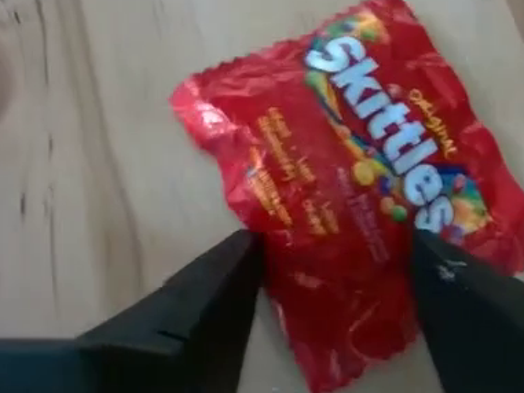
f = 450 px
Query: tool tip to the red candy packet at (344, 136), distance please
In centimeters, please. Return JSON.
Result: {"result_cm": 3.0}
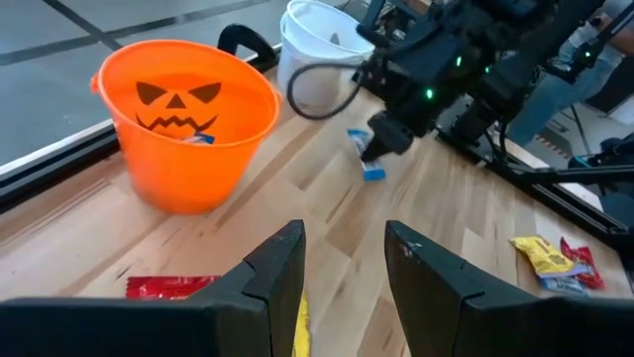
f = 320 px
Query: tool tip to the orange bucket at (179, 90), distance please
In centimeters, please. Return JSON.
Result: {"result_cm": 30.7}
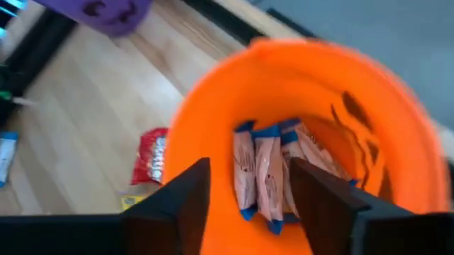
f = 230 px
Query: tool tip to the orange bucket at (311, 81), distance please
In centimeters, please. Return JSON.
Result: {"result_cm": 8.7}
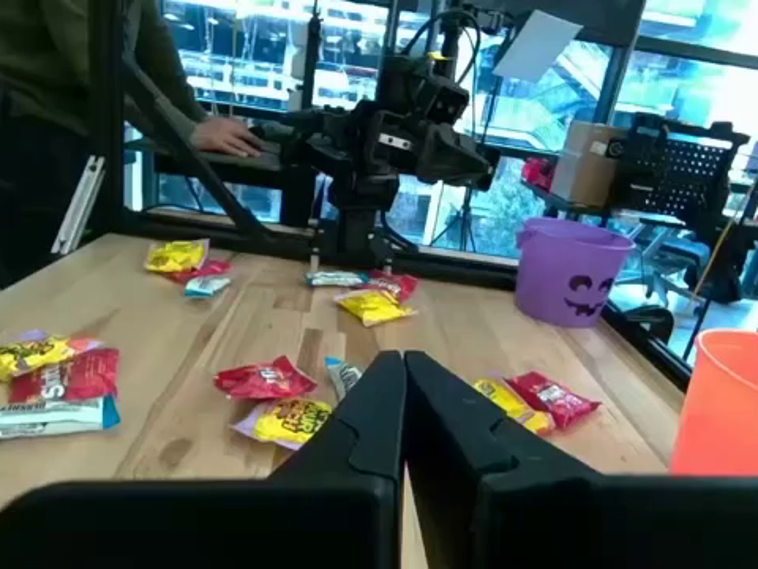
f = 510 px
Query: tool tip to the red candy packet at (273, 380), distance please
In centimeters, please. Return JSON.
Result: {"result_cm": 31.1}
